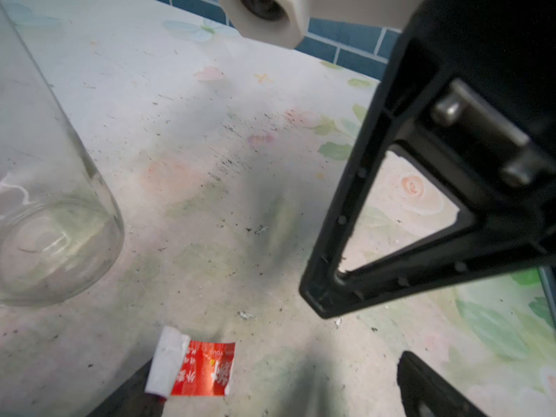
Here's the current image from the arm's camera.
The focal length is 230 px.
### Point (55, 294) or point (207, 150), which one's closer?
Point (55, 294).

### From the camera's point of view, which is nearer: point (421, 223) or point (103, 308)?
Point (103, 308).

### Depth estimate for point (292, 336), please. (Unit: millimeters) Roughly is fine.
129 mm.

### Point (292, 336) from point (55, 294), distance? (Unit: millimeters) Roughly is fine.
128 mm.

